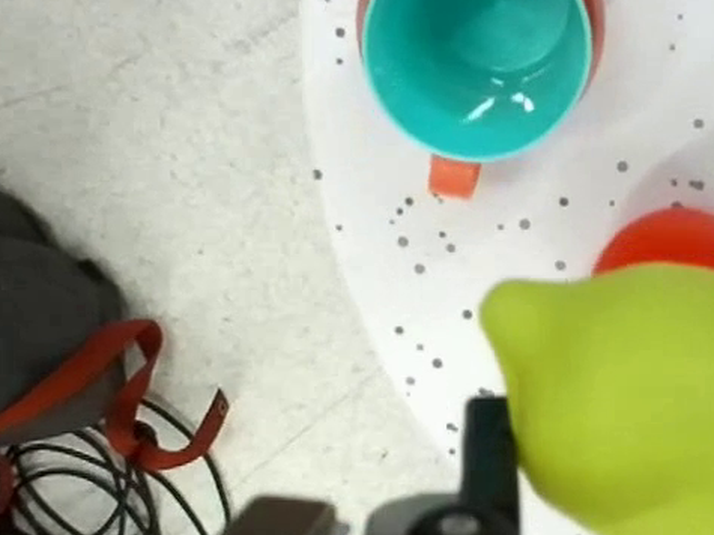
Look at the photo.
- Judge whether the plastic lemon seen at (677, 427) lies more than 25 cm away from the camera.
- no
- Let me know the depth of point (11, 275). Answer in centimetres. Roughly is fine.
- 87 cm
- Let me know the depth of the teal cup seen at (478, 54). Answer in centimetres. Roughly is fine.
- 29 cm
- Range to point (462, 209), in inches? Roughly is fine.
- 13 in
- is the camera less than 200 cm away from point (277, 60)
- yes
